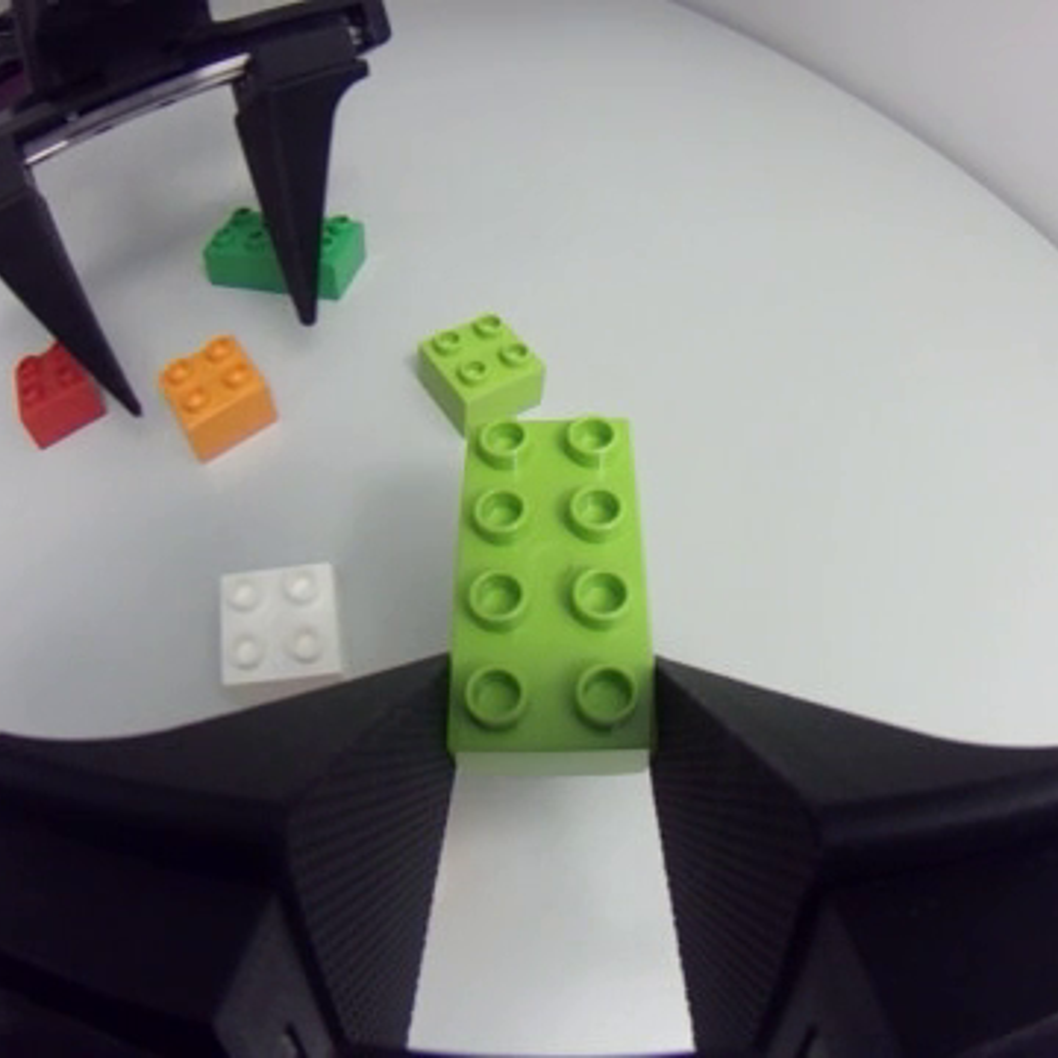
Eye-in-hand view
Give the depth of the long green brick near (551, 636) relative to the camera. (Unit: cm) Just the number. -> 10.4
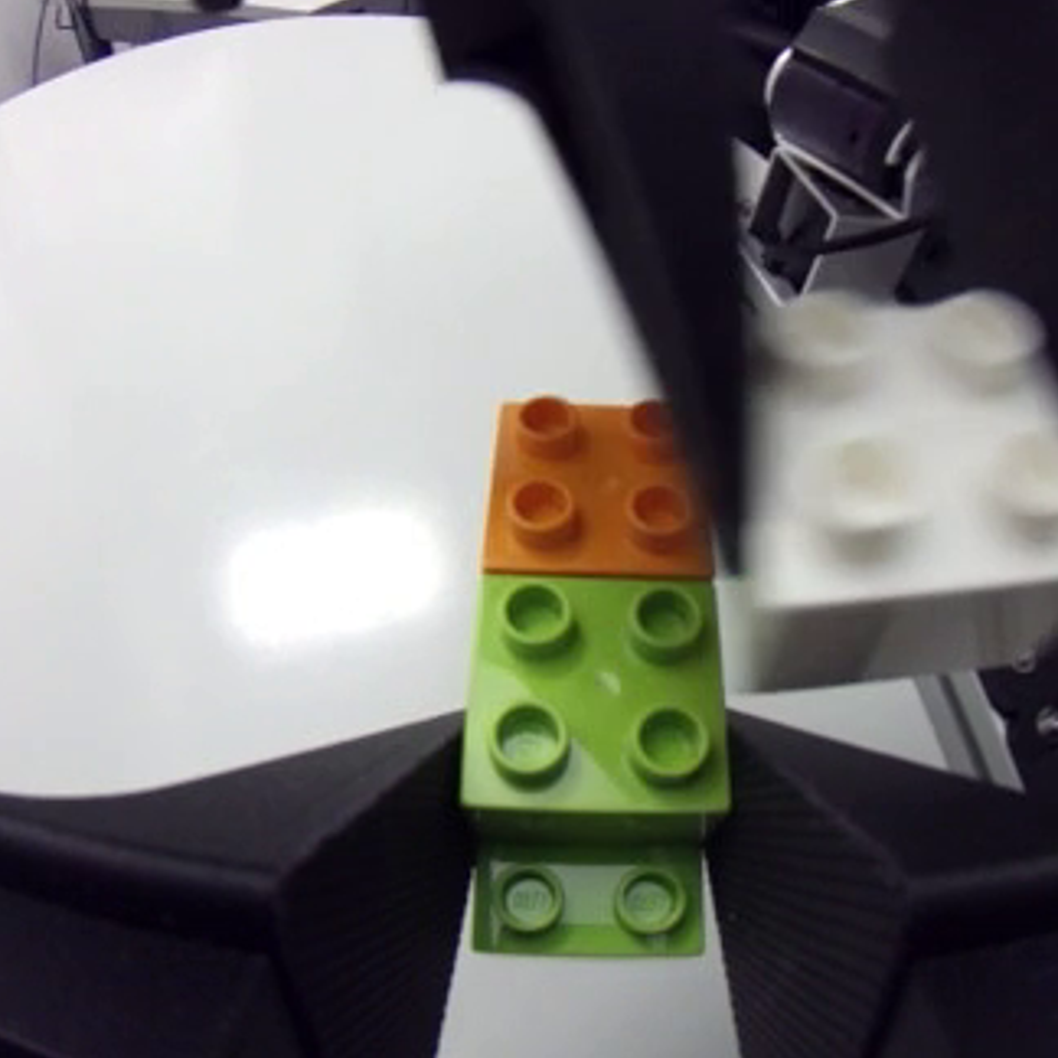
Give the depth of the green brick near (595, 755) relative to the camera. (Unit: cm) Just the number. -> 9.4
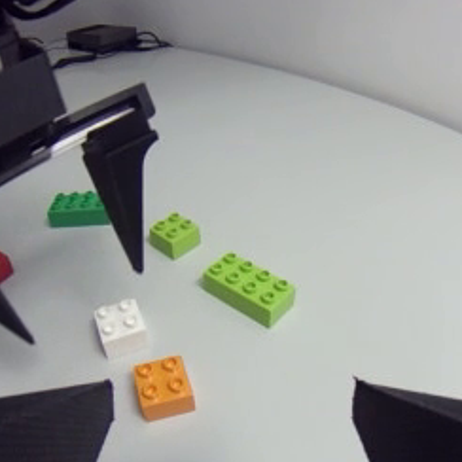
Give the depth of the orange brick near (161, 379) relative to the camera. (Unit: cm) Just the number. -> 25.1
